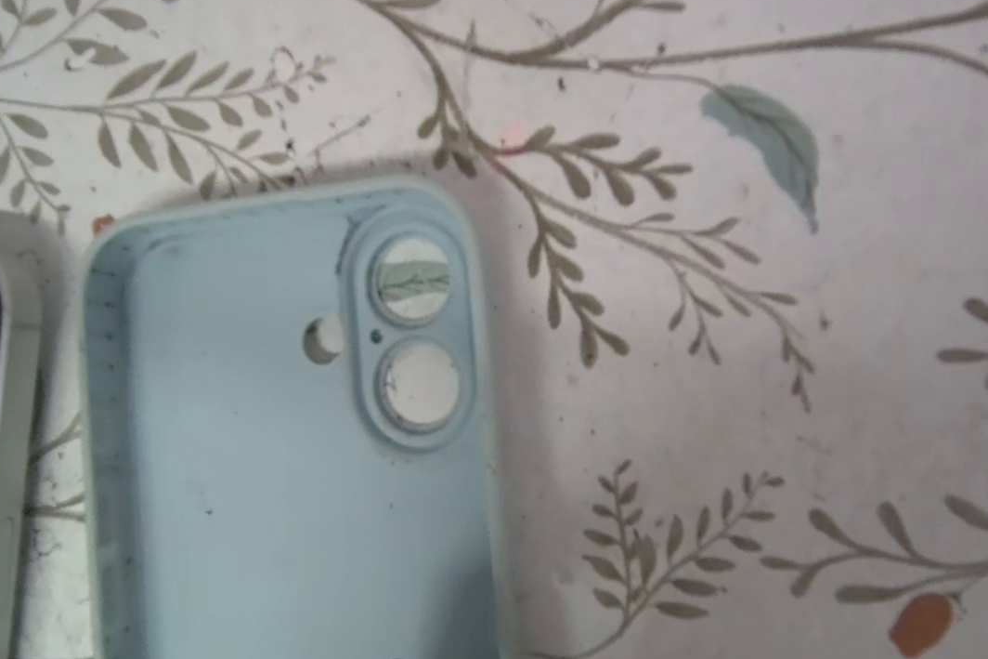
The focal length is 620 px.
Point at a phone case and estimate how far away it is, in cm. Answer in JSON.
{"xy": [297, 545], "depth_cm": 11.5}
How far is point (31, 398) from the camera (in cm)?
12.0
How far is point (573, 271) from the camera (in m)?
0.110
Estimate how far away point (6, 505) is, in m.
0.119
